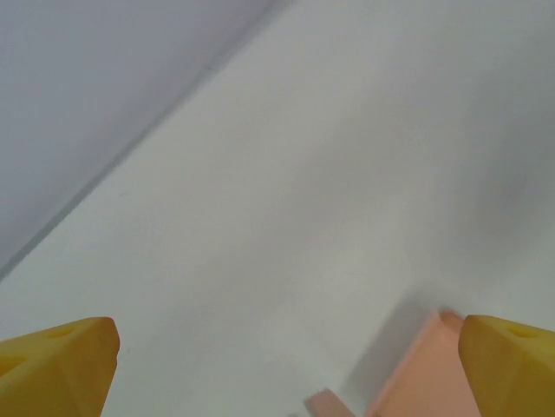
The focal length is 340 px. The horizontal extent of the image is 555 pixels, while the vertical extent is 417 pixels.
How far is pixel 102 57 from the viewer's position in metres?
0.46

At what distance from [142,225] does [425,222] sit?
345mm

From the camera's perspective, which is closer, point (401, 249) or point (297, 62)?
point (401, 249)

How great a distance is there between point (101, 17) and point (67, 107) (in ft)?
0.42

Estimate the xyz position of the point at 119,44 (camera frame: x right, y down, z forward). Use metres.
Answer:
(-0.215, -0.226, 0.466)

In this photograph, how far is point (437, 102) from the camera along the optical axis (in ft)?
1.28

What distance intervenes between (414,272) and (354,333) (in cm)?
8.1

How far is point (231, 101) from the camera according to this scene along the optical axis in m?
0.49

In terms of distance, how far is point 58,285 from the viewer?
45.3 cm

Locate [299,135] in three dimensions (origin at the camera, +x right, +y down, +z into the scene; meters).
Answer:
(0.031, -0.093, 0.431)

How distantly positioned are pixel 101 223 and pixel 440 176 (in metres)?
0.44

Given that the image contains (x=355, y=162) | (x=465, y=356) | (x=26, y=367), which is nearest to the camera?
(x=26, y=367)

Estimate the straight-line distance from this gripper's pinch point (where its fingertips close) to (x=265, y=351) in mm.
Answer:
267

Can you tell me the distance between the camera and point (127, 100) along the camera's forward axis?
20.35 inches

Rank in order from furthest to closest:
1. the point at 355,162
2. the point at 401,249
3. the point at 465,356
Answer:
1. the point at 355,162
2. the point at 401,249
3. the point at 465,356

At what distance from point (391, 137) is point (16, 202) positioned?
527mm

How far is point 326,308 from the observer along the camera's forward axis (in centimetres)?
33.6

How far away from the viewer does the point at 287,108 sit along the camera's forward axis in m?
0.46

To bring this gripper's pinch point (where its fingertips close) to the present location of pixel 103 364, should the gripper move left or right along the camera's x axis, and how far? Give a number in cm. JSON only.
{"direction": "left", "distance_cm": 4.6}

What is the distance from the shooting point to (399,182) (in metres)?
0.37

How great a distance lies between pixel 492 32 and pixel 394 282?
0.33 meters

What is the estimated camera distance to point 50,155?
1.598 ft

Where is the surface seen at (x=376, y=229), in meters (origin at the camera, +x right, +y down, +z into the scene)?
(0.106, 0.022, 0.353)

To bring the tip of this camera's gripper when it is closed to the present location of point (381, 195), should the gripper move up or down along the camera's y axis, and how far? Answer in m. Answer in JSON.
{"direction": "up", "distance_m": 0.049}

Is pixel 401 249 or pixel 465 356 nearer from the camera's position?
pixel 465 356

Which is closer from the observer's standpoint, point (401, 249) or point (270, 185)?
point (401, 249)

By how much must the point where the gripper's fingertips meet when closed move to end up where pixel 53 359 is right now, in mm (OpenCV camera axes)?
(-47, -4, -24)
